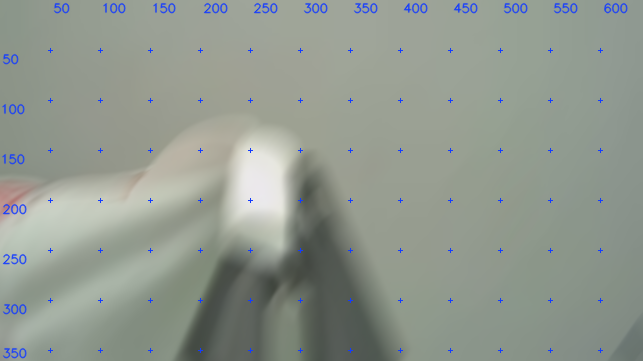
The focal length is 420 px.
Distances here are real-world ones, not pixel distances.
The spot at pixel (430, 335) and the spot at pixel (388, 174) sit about 0.206m from each other.
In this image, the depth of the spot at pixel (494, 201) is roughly 0.459m.
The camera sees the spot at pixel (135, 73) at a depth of 0.427m.
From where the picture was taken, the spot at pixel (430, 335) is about 0.523m away.
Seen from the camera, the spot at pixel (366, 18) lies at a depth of 0.398m.
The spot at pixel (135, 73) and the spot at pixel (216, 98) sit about 0.096m from each other.
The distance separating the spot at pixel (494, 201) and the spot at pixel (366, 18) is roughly 0.231m.
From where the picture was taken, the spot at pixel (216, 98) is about 0.433m away.
